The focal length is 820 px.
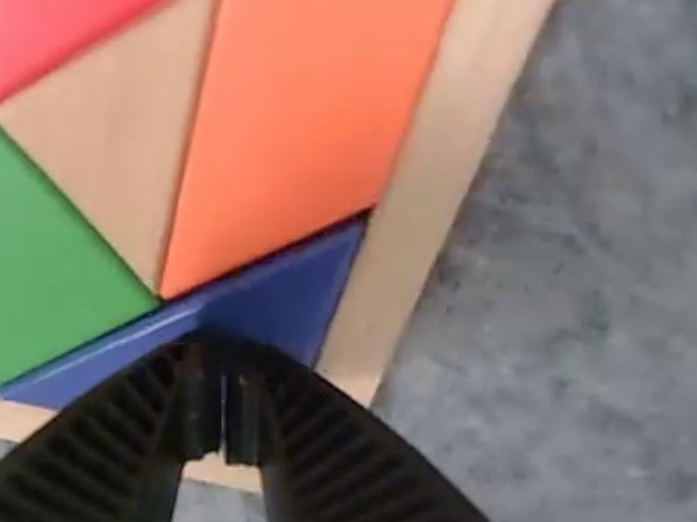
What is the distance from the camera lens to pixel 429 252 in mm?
121

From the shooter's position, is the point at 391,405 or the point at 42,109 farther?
the point at 391,405

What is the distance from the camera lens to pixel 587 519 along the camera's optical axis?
165 mm

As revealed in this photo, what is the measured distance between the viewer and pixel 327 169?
0.110 metres

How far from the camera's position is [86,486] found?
0.092 metres

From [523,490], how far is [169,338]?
0.075 m

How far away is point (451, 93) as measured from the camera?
0.342 feet

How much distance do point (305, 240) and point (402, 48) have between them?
32 mm

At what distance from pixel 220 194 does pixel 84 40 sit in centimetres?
2.8

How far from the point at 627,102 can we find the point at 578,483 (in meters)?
0.078

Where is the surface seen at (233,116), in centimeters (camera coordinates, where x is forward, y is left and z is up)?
(10.4, 1.5, 1.8)

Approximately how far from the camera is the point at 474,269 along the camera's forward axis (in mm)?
128

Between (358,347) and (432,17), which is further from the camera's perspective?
(358,347)

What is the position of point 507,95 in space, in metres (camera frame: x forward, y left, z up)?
(0.108, -0.020, 0.021)

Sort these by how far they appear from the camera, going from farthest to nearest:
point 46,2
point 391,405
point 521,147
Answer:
1. point 391,405
2. point 521,147
3. point 46,2

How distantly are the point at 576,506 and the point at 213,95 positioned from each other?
4.25 inches

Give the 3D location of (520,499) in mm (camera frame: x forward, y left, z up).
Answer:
(162, -32, -44)

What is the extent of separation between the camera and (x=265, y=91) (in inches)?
4.01

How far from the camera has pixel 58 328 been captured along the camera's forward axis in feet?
0.410

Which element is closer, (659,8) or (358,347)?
(659,8)

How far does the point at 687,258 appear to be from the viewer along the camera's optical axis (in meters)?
0.126

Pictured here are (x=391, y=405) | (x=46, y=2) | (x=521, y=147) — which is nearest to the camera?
(x=46, y=2)

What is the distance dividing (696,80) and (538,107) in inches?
0.75
